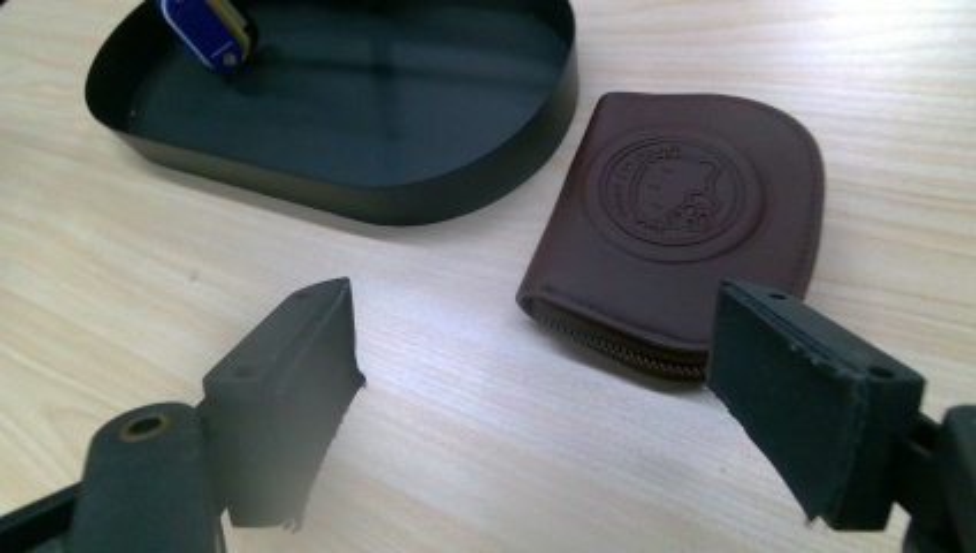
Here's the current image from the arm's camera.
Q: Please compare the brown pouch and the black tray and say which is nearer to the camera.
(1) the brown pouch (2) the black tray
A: (1) the brown pouch
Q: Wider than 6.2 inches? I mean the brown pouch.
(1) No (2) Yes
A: (1) No
